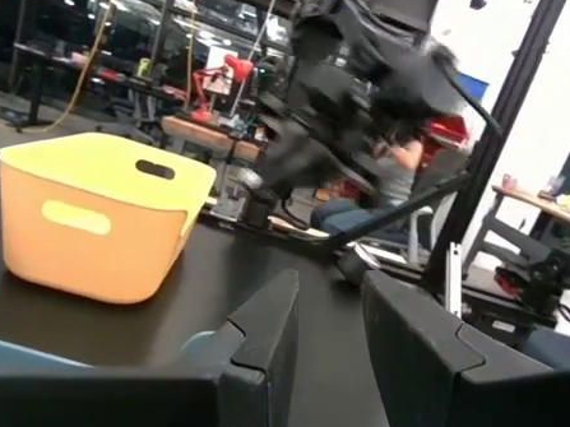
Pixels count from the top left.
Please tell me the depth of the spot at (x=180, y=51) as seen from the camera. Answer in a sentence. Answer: The spot at (x=180, y=51) lies at roughly 165.9 inches from the camera.
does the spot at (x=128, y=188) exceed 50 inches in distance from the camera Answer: Nope
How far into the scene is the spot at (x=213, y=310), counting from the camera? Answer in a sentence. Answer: Looking through the camera, the spot at (x=213, y=310) is about 21.7 inches away.
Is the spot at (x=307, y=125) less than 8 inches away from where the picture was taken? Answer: Nope
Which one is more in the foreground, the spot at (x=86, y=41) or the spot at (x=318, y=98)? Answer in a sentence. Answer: Between the spot at (x=86, y=41) and the spot at (x=318, y=98), the one that comes first in depth is the spot at (x=318, y=98).
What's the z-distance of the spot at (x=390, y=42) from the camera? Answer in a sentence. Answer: The z-distance from the camera to the spot at (x=390, y=42) is 16.1 inches.
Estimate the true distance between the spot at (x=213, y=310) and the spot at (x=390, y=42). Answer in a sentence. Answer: The segment joining the spot at (x=213, y=310) and the spot at (x=390, y=42) has a length of 15.2 inches.
